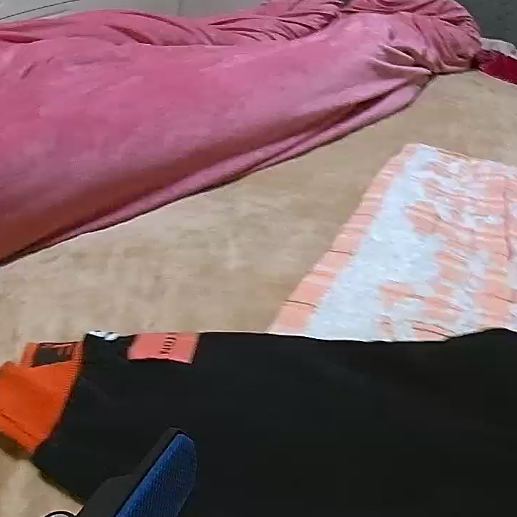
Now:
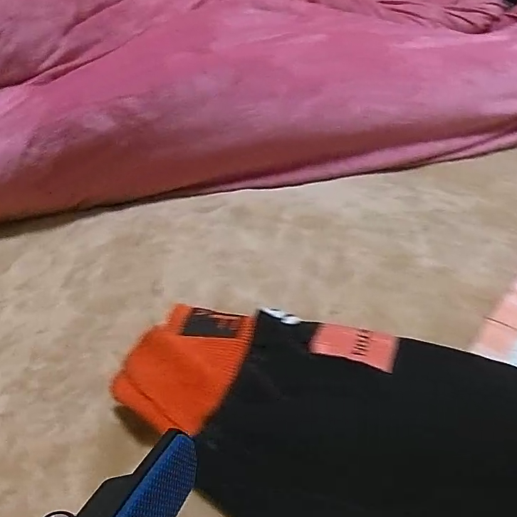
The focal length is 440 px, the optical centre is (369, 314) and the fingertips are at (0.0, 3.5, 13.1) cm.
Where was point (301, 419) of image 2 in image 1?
[122, 414]
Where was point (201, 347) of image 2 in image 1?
[45, 373]
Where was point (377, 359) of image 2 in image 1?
[180, 354]
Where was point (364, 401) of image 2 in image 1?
[174, 391]
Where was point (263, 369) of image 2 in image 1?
[92, 380]
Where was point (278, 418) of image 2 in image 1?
[105, 416]
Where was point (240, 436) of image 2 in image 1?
[80, 438]
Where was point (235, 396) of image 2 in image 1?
[72, 406]
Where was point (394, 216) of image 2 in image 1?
[210, 229]
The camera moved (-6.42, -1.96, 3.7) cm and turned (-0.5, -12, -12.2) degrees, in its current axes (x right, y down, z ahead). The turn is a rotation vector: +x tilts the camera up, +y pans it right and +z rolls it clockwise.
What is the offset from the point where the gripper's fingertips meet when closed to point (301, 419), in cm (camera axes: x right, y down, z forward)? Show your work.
In image 1: (122, 414)
Lens distortion: too large to triangulate
Depth ≈ 18.9 cm
Right of the camera ≈ -3.0 cm
Down from the camera ≈ 4.7 cm
Offset = (right, down, depth) - fingertips = (-3.0, 4.7, 18.9) - (0.0, 3.5, 13.1) = (-3.0, 1.2, 5.8) cm
Between the fingers? no
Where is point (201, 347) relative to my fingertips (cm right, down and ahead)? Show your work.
In image 1: (45, 373)
Lens distortion: too large to triangulate
Depth ≈ 20.2 cm
Right of the camera ≈ -8.2 cm
Down from the camera ≈ 1.6 cm
Offset = (right, down, depth) - fingertips = (-8.2, 1.6, 20.2) - (0.0, 3.5, 13.1) = (-8.2, -1.9, 7.1) cm
Between the fingers? no
